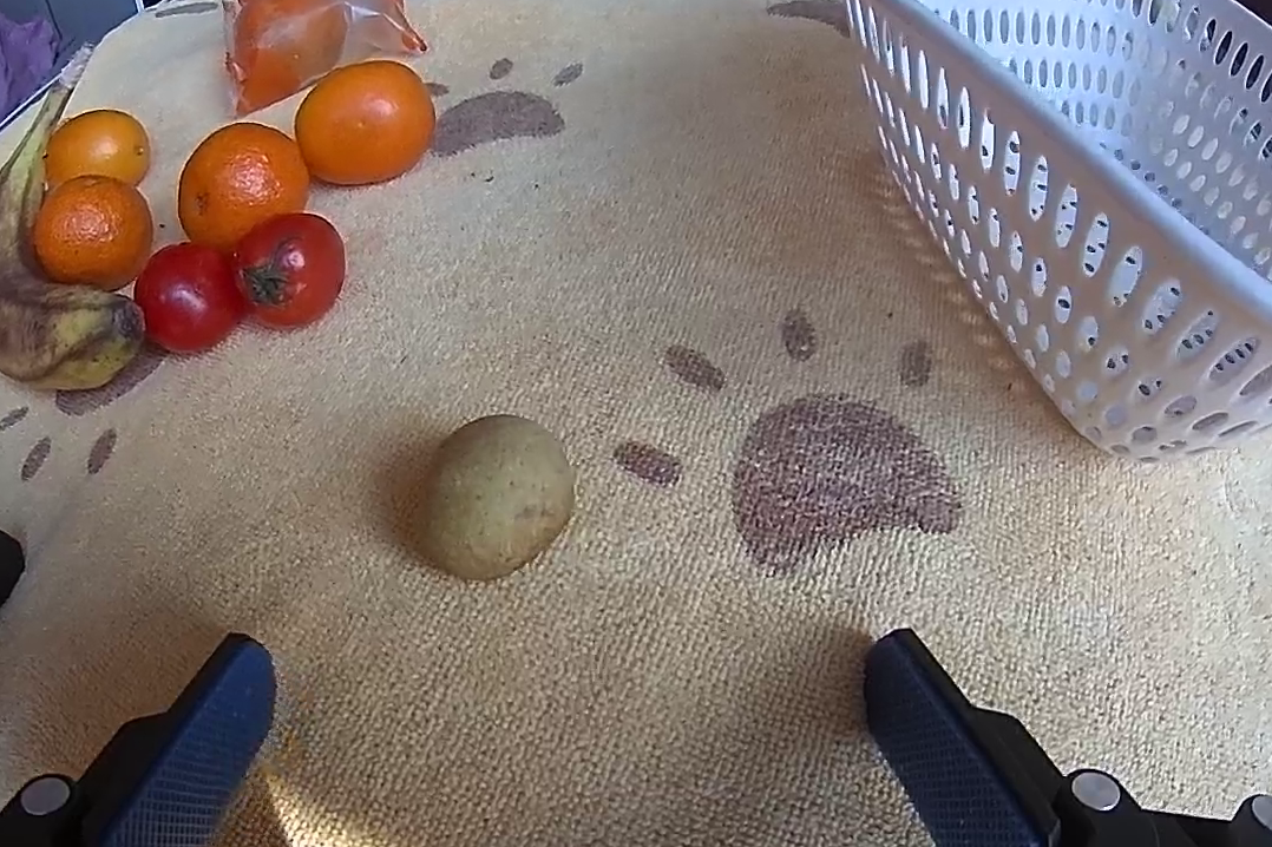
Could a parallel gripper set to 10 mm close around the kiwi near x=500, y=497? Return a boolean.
False

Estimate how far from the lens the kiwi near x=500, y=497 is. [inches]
It's 4.6 in away.

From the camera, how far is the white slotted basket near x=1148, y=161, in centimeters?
Depth: 17.3 cm.

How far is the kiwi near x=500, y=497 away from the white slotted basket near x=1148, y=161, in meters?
They're about 0.239 m apart.

